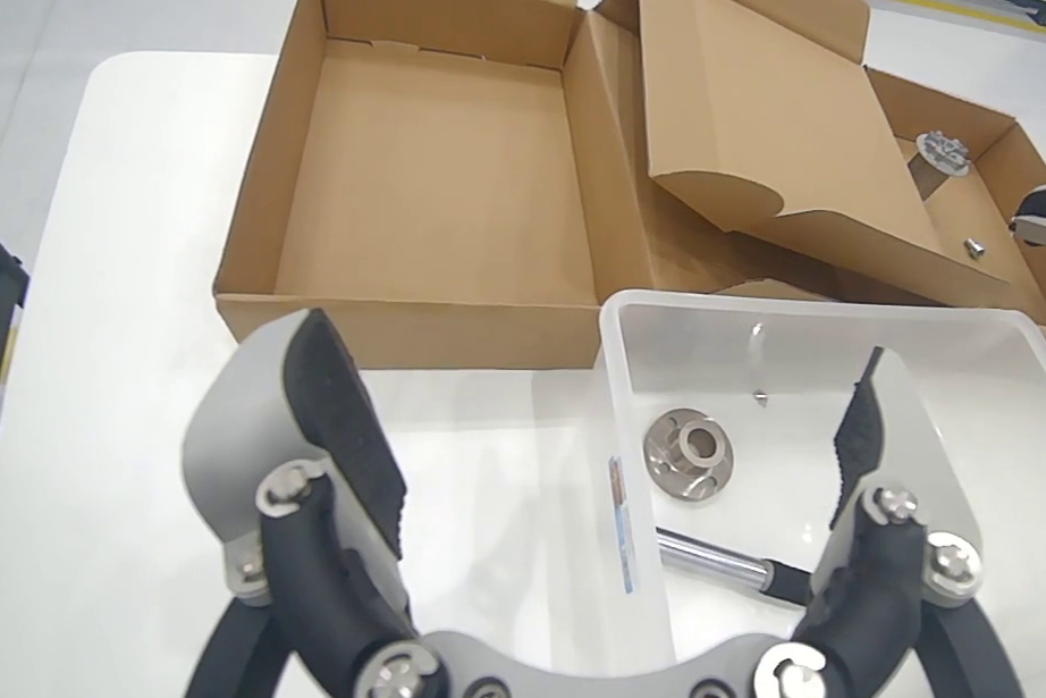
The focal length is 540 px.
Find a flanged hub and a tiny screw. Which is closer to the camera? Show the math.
Flanged hub: at (691, 452), depth ≈ 33.3 cm
Tiny screw: at (975, 247), depth ≈ 52.3 cm
Compare the depths: 33.3 < 52.3
Closer: flanged hub
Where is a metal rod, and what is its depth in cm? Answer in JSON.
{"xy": [722, 569], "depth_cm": 29.7}
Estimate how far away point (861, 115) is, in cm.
47.4
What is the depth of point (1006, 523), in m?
0.354
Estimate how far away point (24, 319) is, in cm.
28.7
